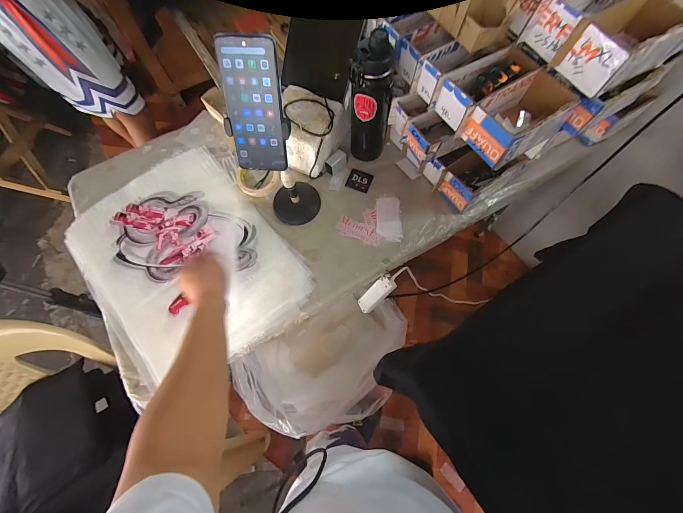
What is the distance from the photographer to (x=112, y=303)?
2.148 feet

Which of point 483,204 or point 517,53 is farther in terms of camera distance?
point 483,204

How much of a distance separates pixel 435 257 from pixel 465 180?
71.8 cm

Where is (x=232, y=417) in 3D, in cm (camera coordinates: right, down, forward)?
(-43.3, 64.1, 123.2)

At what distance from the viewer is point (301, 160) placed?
2.371 ft

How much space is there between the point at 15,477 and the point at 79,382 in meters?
0.180

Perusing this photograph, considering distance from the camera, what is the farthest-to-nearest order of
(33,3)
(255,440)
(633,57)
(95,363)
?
1. (255,440)
2. (33,3)
3. (95,363)
4. (633,57)

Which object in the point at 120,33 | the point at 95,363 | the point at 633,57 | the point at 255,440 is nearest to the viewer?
the point at 633,57

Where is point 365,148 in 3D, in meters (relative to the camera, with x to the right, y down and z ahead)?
(0.059, -0.265, 0.762)

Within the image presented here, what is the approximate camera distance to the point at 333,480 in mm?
422

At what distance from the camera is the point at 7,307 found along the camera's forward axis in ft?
5.506

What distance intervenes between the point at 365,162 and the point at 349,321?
48.8 cm

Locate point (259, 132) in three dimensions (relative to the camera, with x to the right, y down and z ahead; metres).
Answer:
(-0.119, -0.179, 0.447)

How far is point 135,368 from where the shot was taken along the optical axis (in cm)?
60.6

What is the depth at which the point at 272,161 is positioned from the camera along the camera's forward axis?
476 millimetres

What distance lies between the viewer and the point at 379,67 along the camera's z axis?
563 mm

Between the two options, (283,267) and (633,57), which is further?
(283,267)

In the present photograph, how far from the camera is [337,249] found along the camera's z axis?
0.690 metres

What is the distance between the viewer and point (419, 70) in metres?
0.581

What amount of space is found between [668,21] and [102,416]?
4.335 ft

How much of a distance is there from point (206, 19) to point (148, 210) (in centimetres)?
78.8

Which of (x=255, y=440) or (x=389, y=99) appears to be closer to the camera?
(x=389, y=99)

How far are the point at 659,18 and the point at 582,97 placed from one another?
0.509ft
